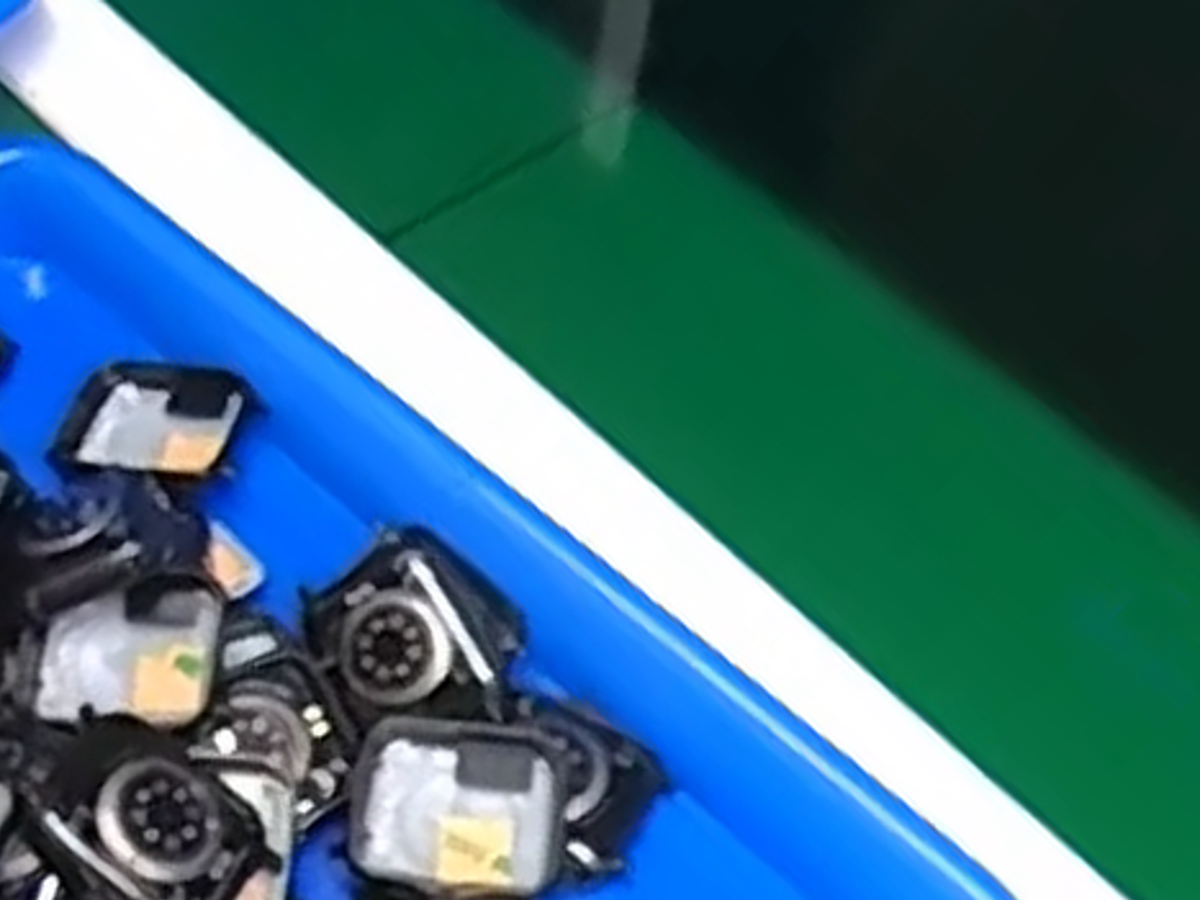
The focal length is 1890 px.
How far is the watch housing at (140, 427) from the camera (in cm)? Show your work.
Endpoints: (69, 409), (241, 424)
Real span ≈ 4.2 cm
Span in pixels = √((241 − 69)² + (424 − 409)²) = 173 px
Depth = focal length × real span / span in pixels = 1890 × 4.2 / 173 = 45.9 cm
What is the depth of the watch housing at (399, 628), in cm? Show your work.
Endpoints: (301, 626), (523, 626)
Real span ≈ 4.8 cm
Span in pixels = 523 − 301 = 222 px
Depth = focal length × real span / span in pixels = 1890 × 4.8 / 222 = 40.9 cm
